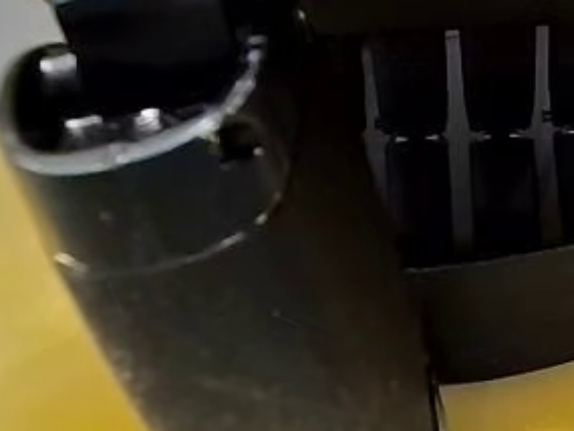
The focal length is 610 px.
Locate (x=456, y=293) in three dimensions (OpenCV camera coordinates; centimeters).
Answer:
(2.7, 1.3, 9.5)

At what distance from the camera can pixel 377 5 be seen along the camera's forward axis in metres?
0.067

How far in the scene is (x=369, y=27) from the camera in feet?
0.235

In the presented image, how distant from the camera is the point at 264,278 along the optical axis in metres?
0.055

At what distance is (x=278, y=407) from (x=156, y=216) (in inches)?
0.92

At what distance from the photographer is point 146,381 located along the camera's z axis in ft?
0.202

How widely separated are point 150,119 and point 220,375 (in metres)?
0.024

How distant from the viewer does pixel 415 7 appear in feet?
0.219

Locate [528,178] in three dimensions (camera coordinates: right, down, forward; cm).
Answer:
(5.3, -0.8, 12.7)

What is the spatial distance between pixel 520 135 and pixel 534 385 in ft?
0.183

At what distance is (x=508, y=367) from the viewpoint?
4.21 inches

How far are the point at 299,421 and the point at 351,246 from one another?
0.019 metres

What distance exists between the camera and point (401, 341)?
2.61 inches

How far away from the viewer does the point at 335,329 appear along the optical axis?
0.059m

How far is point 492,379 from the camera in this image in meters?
0.113

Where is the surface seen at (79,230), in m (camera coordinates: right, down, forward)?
(-0.016, 0.001, 0.053)
